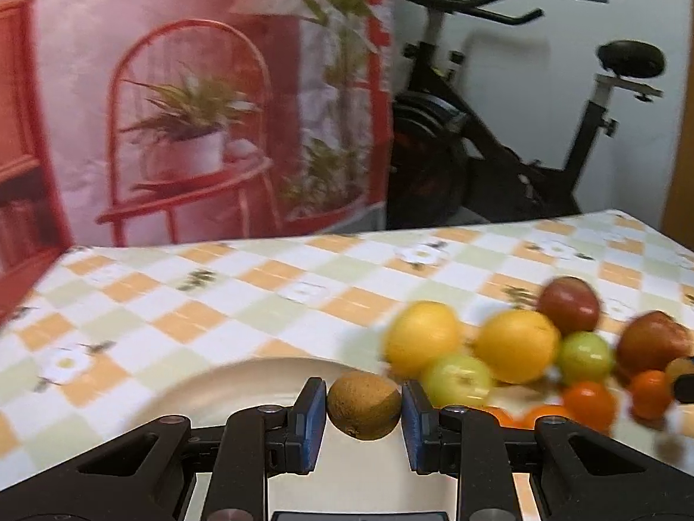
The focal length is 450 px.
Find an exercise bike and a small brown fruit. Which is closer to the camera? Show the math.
Exercise bike: pixel (434, 177), depth: about 145.7 cm
Small brown fruit: pixel (364, 403), depth: about 14.6 cm
Depths: 14.6 < 145.7
Closer to the camera: small brown fruit
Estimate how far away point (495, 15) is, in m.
1.28
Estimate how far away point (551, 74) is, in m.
1.32
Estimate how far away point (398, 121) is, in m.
1.43
